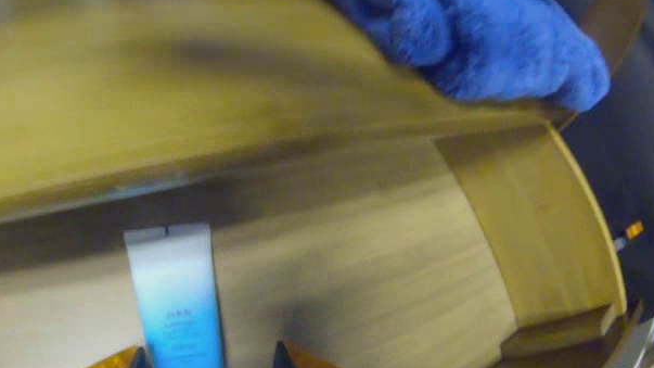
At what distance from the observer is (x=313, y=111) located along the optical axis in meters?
0.12

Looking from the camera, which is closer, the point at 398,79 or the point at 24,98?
the point at 24,98

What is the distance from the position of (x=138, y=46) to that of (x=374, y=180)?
180 mm

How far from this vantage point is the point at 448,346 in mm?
205

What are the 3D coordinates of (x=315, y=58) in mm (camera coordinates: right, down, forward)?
(-2, -58, 136)

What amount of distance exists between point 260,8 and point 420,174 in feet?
0.57

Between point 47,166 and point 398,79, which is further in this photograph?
point 398,79

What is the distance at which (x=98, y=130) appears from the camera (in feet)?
0.28

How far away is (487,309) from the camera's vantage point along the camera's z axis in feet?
0.76

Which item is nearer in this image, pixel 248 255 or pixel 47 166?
pixel 47 166

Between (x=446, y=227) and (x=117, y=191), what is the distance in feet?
0.73

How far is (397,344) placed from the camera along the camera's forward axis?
0.19 m

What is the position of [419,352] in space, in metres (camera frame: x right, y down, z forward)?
(0.066, 0.115, 0.197)

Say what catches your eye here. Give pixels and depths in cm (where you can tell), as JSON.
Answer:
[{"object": "countertop", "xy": [33, 109], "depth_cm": 8.0}, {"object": "white-to-blue tube", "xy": [177, 304]}]

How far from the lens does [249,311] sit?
0.573 ft

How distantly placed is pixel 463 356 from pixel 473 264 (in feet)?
0.25

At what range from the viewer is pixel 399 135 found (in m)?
0.13

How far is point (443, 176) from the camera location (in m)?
0.27
